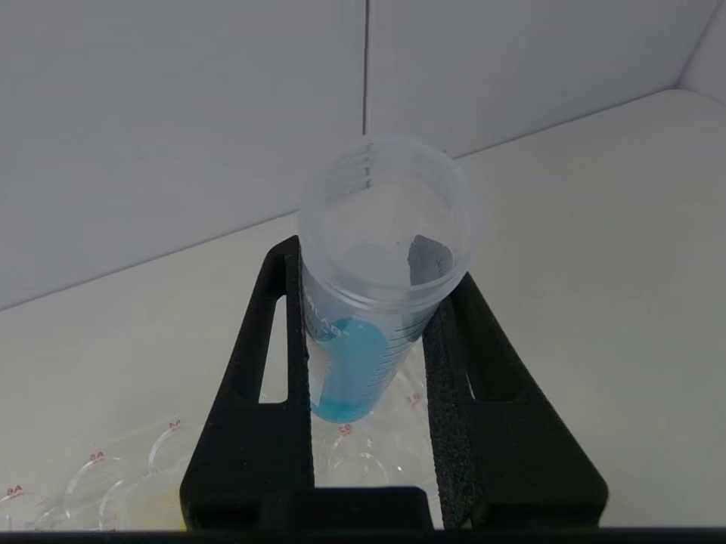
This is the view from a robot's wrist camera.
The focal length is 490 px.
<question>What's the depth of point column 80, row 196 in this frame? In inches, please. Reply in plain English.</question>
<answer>It's roughly 12.6 in from the lens.</answer>
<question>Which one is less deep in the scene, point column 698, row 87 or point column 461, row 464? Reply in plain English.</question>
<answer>The closer one is point column 461, row 464.</answer>
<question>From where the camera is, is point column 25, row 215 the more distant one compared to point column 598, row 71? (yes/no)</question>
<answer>no</answer>
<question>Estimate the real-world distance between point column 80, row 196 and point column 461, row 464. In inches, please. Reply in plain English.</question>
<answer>approx 13.1 in</answer>
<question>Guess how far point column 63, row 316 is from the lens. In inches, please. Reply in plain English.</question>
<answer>That's 14.0 in.</answer>
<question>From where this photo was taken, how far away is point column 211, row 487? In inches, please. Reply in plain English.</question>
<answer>The depth is 2.6 in.</answer>
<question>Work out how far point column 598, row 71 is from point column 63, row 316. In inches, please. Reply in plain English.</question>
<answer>I'd say 21.0 in.</answer>
